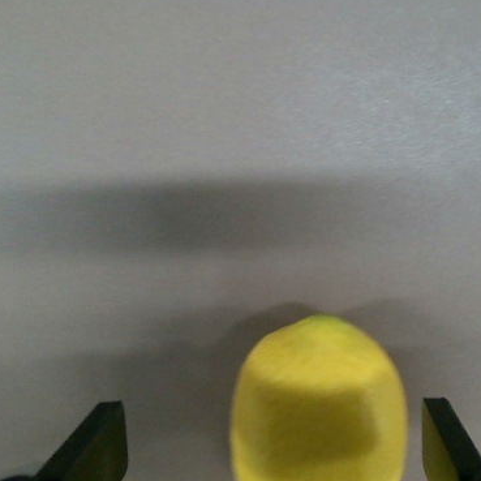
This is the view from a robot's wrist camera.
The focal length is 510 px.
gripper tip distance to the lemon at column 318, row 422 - 15 millimeters
